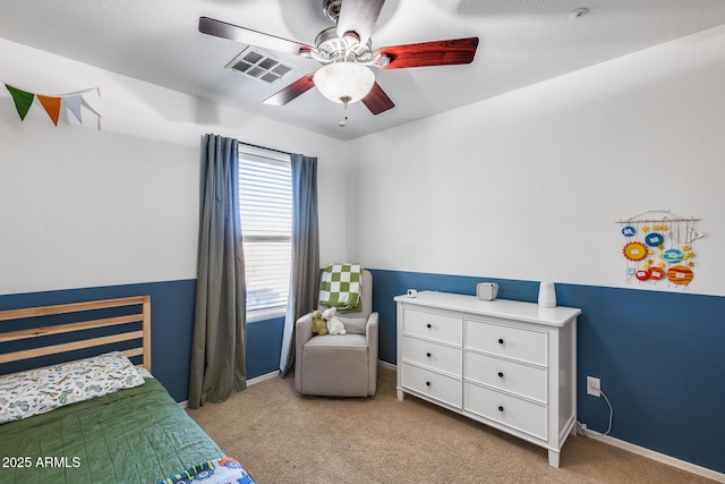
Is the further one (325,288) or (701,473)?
(325,288)

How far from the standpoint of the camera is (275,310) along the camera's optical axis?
323cm

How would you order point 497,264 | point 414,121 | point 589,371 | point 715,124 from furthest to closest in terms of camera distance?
1. point 414,121
2. point 497,264
3. point 589,371
4. point 715,124

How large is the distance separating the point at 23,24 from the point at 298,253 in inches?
91.7

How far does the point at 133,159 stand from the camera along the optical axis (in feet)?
7.77

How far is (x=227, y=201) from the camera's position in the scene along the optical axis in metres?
2.78

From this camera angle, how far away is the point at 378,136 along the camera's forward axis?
3.53 meters

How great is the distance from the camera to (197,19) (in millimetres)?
1730

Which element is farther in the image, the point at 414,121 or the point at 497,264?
the point at 414,121

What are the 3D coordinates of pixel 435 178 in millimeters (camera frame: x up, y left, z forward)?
(599, -690, 3062)

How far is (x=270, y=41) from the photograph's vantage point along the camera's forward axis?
1.45 meters

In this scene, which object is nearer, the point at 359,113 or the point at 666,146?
the point at 666,146

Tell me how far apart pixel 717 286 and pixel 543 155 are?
1251 millimetres

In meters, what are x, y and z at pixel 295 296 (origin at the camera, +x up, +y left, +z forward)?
(-0.54, 0.67, 3.22)

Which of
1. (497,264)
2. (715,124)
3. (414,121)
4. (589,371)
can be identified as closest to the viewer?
(715,124)

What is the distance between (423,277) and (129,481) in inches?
99.0

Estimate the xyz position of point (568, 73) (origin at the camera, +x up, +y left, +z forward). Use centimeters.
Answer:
(119, -145, 229)

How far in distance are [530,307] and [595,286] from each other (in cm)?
43

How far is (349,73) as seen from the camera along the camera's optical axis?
4.60 feet

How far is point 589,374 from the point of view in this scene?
223 cm

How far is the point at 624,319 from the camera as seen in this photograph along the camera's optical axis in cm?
209

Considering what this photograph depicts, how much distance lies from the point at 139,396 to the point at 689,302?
316 cm

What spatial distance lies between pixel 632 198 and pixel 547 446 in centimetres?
162
